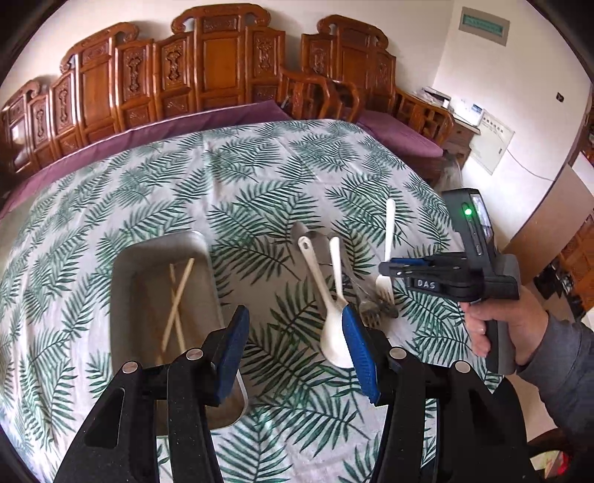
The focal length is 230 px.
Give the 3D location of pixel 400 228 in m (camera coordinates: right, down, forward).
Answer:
(0.183, -0.043, 0.375)

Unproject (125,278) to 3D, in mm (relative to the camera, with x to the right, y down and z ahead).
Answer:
(-207, 30, 219)

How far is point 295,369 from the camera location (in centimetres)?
21.8

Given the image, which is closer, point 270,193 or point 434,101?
point 270,193

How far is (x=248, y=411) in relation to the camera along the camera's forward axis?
18.4cm

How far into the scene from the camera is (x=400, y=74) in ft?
3.916

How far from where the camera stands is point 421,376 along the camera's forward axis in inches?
2.57

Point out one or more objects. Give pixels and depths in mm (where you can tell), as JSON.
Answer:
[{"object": "fork", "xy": [388, 238]}, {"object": "metal tray", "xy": [126, 268], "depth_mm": 222}]

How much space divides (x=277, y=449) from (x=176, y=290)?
0.214m

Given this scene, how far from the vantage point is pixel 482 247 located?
15.3 cm

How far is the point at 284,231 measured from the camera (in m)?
0.336

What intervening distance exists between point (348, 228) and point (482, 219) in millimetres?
219

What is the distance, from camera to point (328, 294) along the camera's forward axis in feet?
0.889

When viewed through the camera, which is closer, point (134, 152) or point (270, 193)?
point (270, 193)

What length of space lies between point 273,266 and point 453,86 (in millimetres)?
2094

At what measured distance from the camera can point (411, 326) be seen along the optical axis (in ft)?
0.857

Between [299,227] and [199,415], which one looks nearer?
[199,415]

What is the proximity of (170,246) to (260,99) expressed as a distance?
3.784ft
